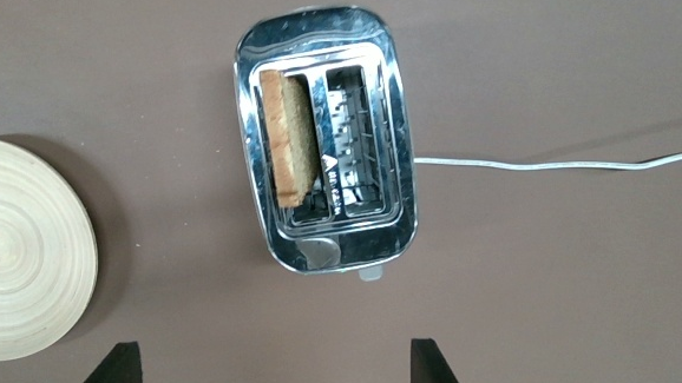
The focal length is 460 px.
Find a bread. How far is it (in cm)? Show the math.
Location: (289, 124)
Edge pixels: (282, 75), (301, 202)
Size in the image = √((301 - 282)² + (202 - 75)²) = 128 px
Physical size ≈ 11.4 cm
Distance = focal length × physical size / size in the image = 460 × 11.4 / 128 = 41.0 cm
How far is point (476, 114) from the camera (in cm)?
58.6
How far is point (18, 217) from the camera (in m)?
0.599
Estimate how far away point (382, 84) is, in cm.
41.4
